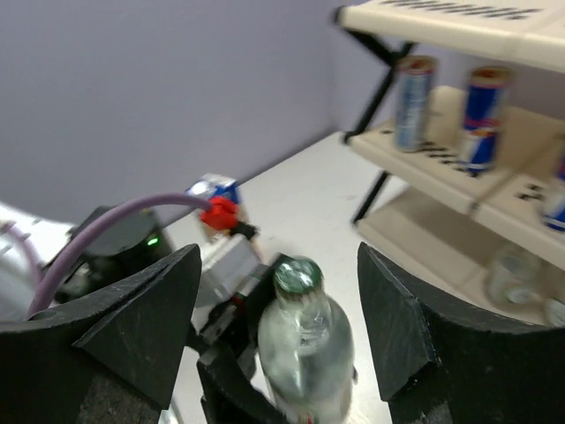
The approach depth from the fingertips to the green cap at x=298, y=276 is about 0.6 inches.
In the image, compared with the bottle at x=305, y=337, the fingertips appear higher.
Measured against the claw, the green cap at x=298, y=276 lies right.
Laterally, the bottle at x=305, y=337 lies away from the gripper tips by 0.6 inches to the right.
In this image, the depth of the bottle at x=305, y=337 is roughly 8.0 inches.
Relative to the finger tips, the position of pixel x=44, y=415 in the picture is lower.
